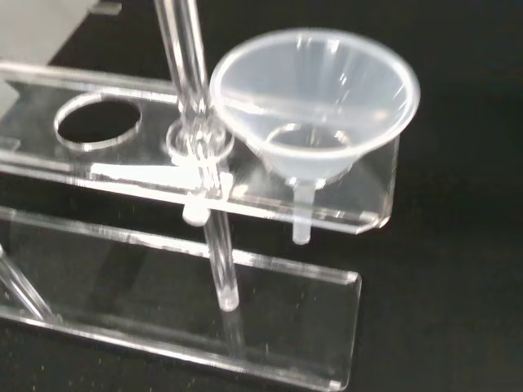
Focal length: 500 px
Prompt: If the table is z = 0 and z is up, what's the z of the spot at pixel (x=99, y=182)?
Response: 17.6 cm

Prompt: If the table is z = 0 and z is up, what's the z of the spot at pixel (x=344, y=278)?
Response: 0.0 cm

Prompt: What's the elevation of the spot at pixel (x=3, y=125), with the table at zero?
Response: 18.0 cm

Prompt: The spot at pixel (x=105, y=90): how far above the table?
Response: 18.6 cm

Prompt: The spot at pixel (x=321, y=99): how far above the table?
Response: 20.1 cm

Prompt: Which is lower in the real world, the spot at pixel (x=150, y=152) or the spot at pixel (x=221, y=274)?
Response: the spot at pixel (x=221, y=274)

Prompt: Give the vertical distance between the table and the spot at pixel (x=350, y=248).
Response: 0.0 cm

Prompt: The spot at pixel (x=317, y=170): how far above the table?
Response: 19.8 cm

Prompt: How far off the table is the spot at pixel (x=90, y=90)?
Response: 18.5 cm

